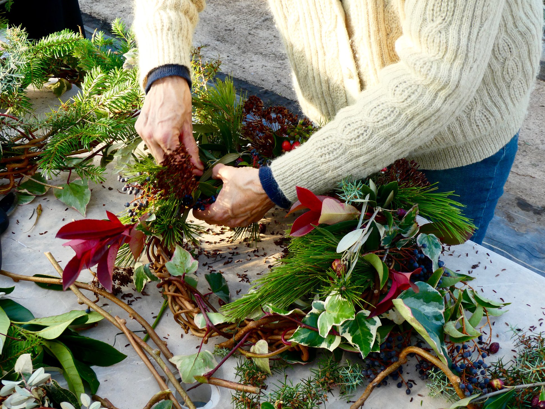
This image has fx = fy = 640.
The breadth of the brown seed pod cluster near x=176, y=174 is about 55 mm.
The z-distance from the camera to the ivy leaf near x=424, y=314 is 821 mm.
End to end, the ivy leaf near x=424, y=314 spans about 105 mm.
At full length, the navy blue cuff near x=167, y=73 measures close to 71 mm.
